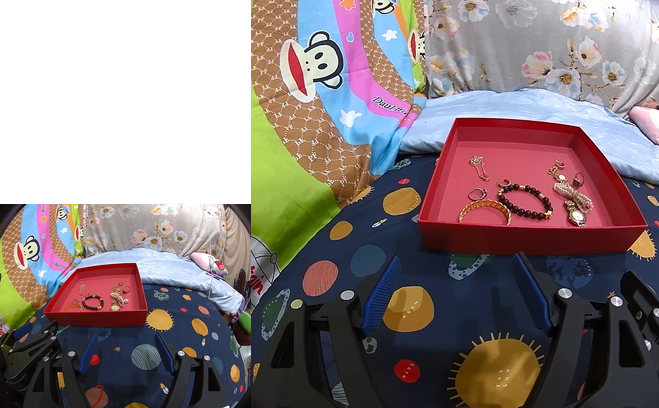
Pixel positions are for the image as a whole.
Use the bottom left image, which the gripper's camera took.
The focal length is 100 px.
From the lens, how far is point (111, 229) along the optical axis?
794mm

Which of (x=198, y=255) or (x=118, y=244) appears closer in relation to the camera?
(x=198, y=255)

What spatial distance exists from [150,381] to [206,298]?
0.38 m

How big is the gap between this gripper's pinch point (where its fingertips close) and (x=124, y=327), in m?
0.07

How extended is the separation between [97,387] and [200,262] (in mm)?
1112

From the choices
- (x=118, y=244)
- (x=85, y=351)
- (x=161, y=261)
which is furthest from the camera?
(x=118, y=244)

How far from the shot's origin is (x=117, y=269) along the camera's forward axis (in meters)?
0.35

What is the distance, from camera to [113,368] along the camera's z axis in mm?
131

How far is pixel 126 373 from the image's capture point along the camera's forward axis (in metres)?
0.12

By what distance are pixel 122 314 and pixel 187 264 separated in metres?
0.89

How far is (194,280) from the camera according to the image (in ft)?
1.14

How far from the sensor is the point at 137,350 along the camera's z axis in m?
0.16

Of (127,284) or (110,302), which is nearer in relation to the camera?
(110,302)

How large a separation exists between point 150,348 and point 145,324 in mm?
58

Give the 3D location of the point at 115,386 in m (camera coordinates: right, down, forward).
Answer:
(-0.016, 0.111, 0.107)

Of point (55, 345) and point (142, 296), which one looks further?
point (142, 296)

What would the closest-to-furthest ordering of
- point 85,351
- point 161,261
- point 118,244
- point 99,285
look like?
point 85,351 < point 99,285 < point 161,261 < point 118,244

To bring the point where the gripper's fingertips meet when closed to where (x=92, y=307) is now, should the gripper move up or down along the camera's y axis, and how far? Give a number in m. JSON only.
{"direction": "up", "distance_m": 0.042}

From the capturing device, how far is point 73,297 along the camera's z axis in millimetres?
284

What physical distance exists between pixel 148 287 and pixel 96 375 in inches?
12.54

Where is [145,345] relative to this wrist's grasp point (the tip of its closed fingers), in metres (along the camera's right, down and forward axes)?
(0.034, 0.027, 0.034)

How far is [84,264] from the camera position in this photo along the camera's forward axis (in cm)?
62.0

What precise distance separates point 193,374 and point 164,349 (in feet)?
0.35

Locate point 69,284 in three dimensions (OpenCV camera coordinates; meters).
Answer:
(-0.199, -0.090, 0.292)

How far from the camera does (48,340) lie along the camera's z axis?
0.259 feet

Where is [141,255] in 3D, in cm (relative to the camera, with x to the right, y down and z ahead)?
(15.2, -54.2, 84.9)

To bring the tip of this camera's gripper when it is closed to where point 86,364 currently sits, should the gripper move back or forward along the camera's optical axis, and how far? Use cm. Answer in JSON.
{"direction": "back", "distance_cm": 6.0}
